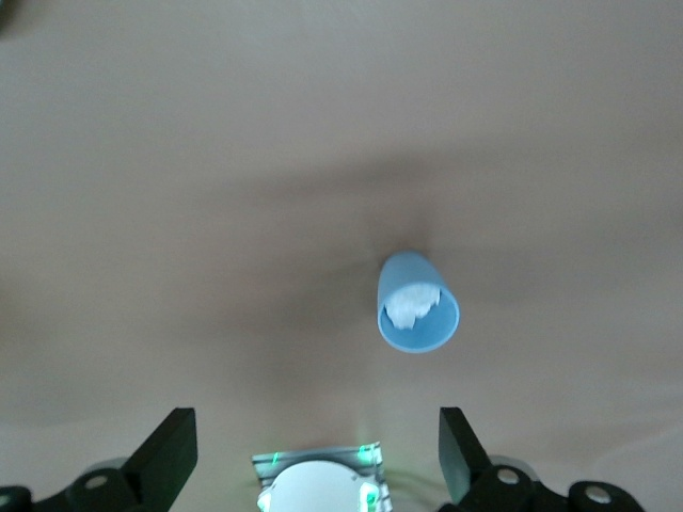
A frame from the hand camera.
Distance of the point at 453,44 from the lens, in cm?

Around 38.9 cm.

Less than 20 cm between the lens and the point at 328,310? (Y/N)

N.

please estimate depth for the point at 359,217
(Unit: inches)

Maybe 18.2 in.

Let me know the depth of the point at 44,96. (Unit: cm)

The camera is 40.6 cm from the point at 44,96.

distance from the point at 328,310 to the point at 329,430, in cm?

Straight line: 20.8 cm.

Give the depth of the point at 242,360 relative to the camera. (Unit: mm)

Around 549 mm.

